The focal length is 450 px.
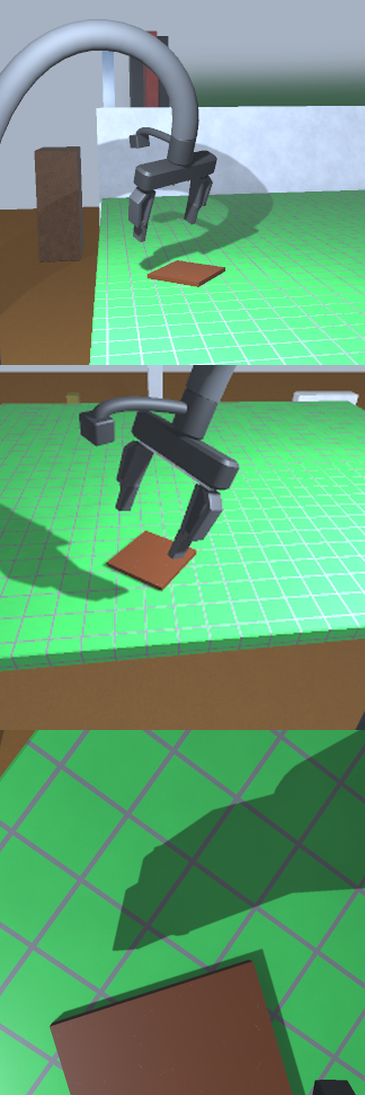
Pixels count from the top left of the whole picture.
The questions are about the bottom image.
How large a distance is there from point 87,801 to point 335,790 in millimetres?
130

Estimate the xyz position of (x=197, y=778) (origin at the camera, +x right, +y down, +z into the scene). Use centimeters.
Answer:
(0.8, -6.9, 23.0)

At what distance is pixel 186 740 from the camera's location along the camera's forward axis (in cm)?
22.9

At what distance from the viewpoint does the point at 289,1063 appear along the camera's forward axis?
0.236 m

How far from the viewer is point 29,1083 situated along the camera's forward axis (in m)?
0.217

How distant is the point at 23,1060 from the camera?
8.54 inches

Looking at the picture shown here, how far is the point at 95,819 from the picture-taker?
0.222m

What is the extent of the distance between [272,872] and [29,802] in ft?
0.415

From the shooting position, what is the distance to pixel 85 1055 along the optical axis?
21.3 cm

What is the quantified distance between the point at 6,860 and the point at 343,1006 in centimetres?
18.7

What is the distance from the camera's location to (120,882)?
224 millimetres

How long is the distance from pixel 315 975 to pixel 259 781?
0.105 m

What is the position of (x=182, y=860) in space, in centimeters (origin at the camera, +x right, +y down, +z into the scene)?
(0.0, -2.7, 22.8)

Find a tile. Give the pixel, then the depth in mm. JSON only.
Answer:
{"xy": [177, 1042], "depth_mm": 219}

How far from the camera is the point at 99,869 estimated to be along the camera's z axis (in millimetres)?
222
